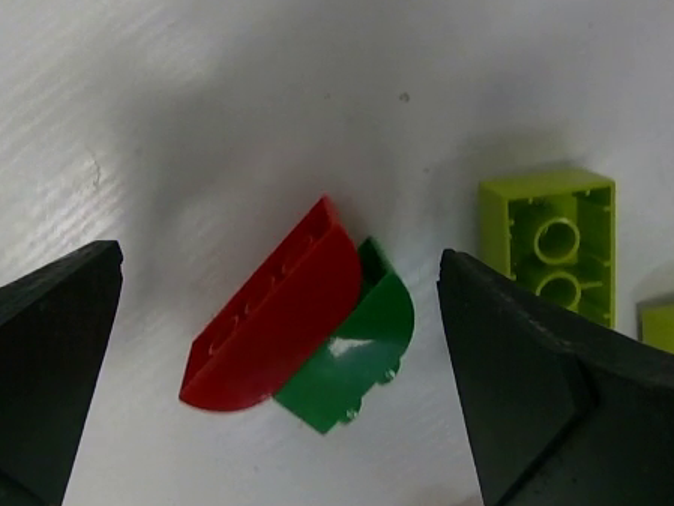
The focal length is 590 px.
Q: To approach the yellow-green lego @ (548, 221) from the side away from the red lego @ (302, 292), do I come in from the right or left, in the camera view?
A: right
Q: If you nudge a selection box from the red lego @ (302, 292) to the yellow-green lego @ (548, 221) on this image using arrow keys, do you press right or left?
A: right
